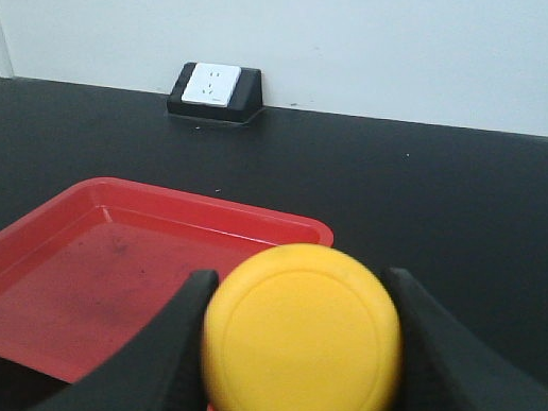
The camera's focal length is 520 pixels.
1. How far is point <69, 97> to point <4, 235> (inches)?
~20.6 inches.
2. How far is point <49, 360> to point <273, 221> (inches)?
~10.0 inches.
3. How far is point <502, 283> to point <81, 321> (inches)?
~15.9 inches.
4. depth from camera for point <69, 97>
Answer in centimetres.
~101.5 centimetres.
